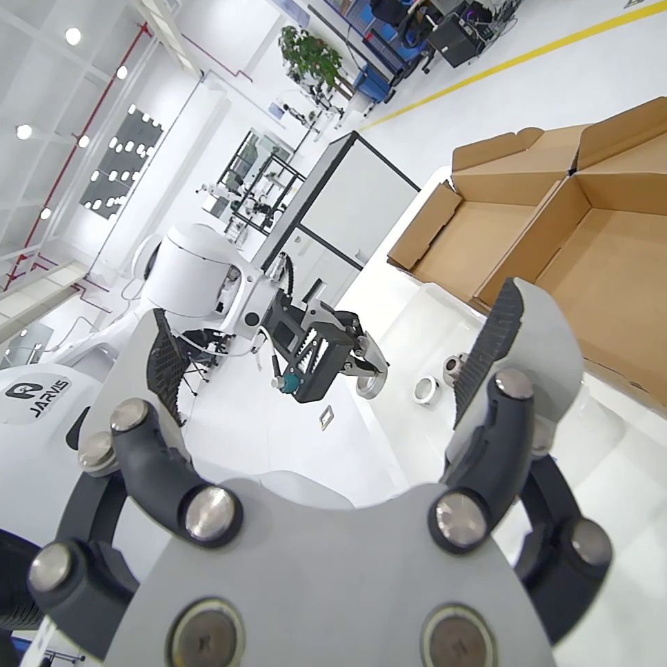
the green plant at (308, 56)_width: 2 ft
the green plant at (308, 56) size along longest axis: 3 ft
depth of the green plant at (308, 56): 16 ft
